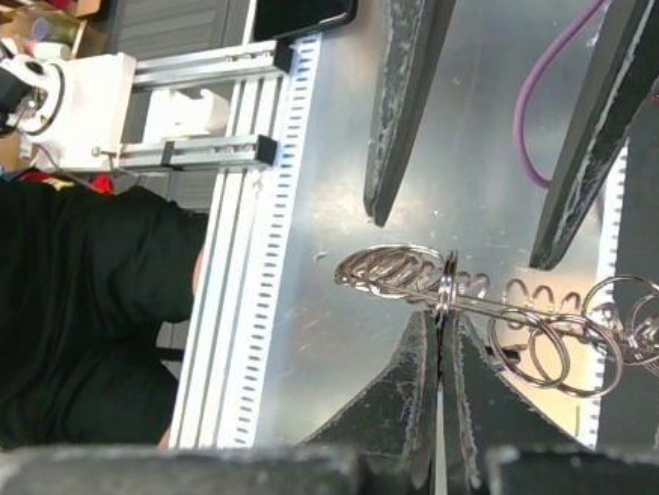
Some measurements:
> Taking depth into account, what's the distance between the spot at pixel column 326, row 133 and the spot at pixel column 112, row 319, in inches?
~18.1 inches.
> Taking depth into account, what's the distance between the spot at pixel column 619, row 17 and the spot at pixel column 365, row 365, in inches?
~20.8 inches.
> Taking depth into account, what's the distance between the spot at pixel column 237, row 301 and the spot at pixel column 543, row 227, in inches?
~24.8 inches.
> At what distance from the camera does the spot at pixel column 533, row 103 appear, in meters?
~0.554 meters.
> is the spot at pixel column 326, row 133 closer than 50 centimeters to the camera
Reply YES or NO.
NO.
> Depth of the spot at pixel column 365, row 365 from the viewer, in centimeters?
~62.0 centimeters.
